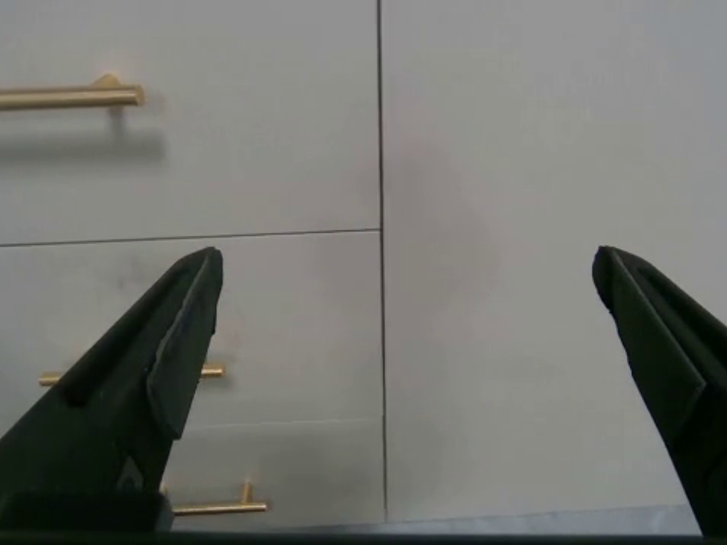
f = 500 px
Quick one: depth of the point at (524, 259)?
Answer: 38.1 centimeters
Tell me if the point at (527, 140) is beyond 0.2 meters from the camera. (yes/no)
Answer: yes
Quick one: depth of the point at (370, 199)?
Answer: 33.2 centimeters
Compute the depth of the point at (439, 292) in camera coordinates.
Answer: 39.7 centimeters
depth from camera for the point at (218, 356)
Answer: 42.9 centimeters
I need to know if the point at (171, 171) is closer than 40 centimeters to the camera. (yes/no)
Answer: yes
